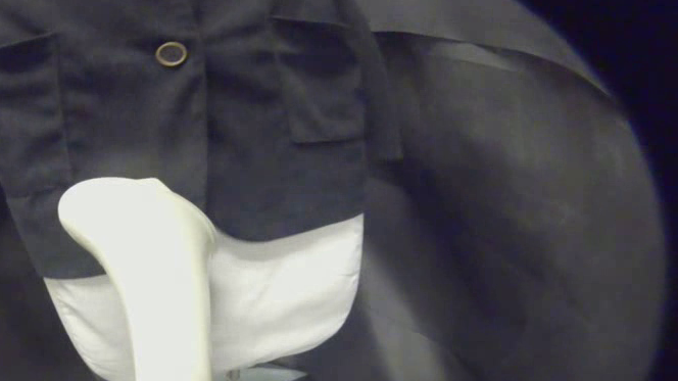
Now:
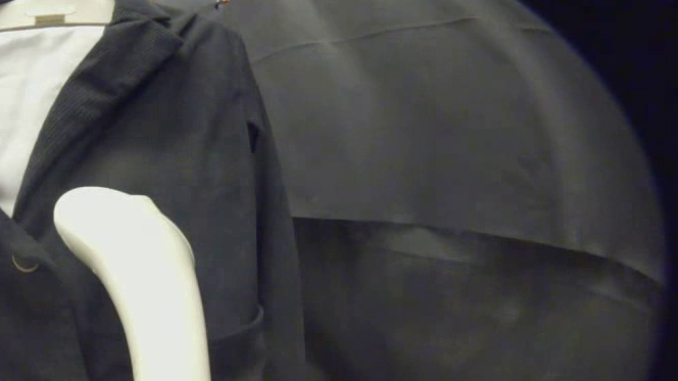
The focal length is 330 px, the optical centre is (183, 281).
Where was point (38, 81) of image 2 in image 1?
out of view
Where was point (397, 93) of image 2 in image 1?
out of view
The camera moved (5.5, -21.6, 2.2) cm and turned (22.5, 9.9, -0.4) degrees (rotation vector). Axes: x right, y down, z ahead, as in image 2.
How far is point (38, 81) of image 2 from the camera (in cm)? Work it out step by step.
Same point in image 1: out of view, so can't triangulate
Estimated depth ≈ 19.0 cm
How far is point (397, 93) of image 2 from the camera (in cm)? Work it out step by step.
Same point in image 1: out of view, so can't triangulate
Estimated depth ≈ 32.3 cm
